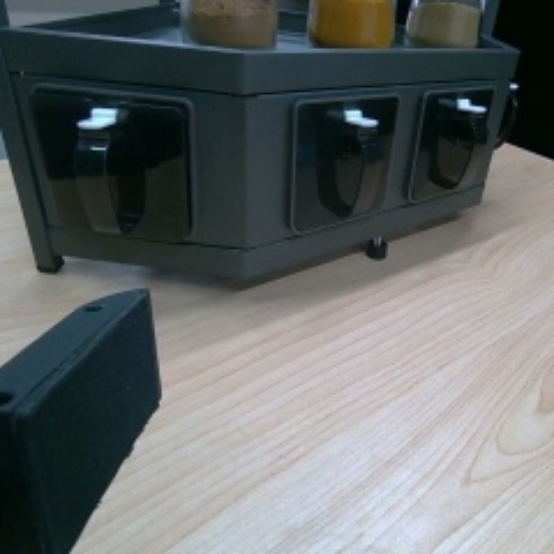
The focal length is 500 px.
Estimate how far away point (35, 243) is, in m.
0.321
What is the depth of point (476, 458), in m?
0.246
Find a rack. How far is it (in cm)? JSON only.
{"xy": [245, 148], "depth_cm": 27.4}
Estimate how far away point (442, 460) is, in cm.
24.2
